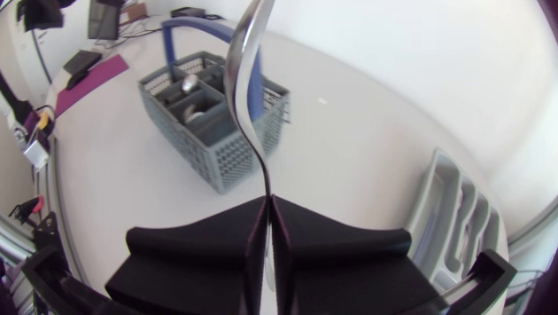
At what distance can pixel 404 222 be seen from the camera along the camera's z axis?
29.5cm

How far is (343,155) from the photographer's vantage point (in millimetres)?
372

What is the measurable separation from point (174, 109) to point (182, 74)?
86 mm

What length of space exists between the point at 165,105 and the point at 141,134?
0.13 meters

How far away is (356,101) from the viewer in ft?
1.60

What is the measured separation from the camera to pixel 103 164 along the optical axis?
0.29 meters

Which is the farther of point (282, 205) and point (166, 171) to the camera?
point (166, 171)

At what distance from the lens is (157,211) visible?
264 millimetres

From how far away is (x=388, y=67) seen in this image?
0.54 metres

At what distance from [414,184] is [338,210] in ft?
0.64

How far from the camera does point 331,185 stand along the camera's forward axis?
0.33 meters

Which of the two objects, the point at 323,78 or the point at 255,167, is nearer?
the point at 255,167

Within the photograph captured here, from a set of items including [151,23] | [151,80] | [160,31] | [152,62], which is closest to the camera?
[151,80]

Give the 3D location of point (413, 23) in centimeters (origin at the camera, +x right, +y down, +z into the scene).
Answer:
(39.6, -37.8, 38.9)

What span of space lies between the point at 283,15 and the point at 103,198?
0.82m

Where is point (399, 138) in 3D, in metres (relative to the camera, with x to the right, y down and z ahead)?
(0.289, -0.041, 0.422)

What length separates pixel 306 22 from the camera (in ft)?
2.03

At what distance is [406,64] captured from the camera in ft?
1.59

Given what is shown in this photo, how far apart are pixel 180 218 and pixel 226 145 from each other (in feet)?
0.48

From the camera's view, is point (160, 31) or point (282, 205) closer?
point (282, 205)

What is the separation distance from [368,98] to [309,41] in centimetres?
34.3

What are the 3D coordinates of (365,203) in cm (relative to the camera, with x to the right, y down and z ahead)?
(14.6, 7.9, 31.4)

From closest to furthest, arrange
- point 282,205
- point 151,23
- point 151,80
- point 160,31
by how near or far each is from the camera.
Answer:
1. point 282,205
2. point 151,80
3. point 160,31
4. point 151,23
